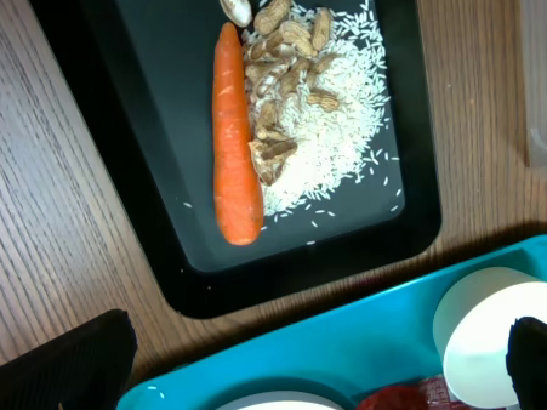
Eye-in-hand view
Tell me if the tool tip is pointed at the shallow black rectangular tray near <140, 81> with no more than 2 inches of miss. No
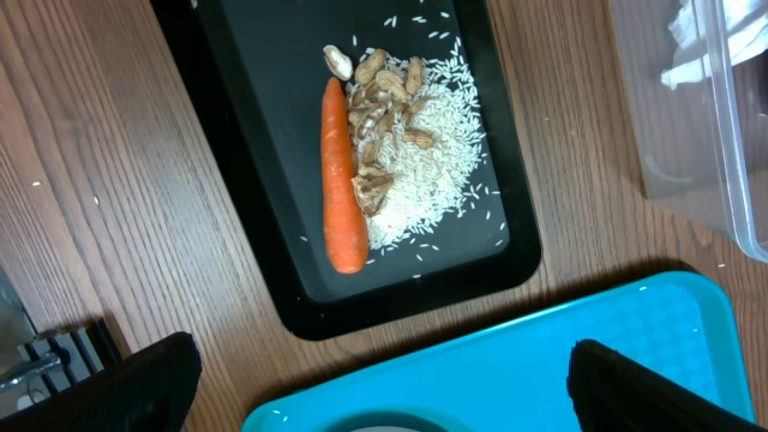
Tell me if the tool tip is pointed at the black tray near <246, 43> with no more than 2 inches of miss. No
